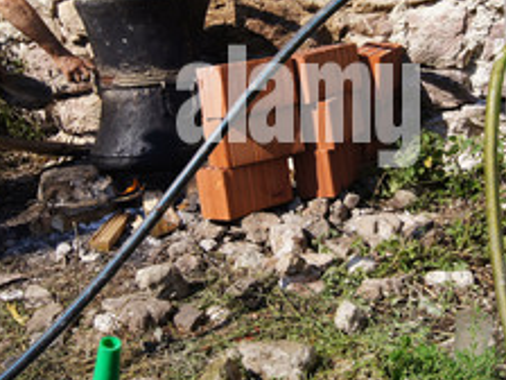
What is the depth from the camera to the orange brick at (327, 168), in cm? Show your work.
Edges: (293, 169), (361, 169)
True size parallel to the image plane ≈ 30.1 cm
Size in pixels = 361 − 293 = 68 px
Focal length ≈ 740 px
Depth = focal length × true size ÷ size in pixels = 740 × 30.1 ÷ 68 = 327.6 cm
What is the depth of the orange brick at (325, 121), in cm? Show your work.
Edges: (300, 118), (368, 118)
True size parallel to the image plane ≈ 30.0 cm
Size in pixels = 368 − 300 = 68 px
Depth = focal length × true size ÷ size in pixels = 740 × 30.0 ÷ 68 = 326.5 cm
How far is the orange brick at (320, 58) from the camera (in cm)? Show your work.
Edges: (293, 59), (359, 59)
True size parallel to the image plane ≈ 28.8 cm
Size in pixels = 359 − 293 = 66 px
Depth = focal length × true size ÷ size in pixels = 740 × 28.8 ÷ 66 = 322.9 cm
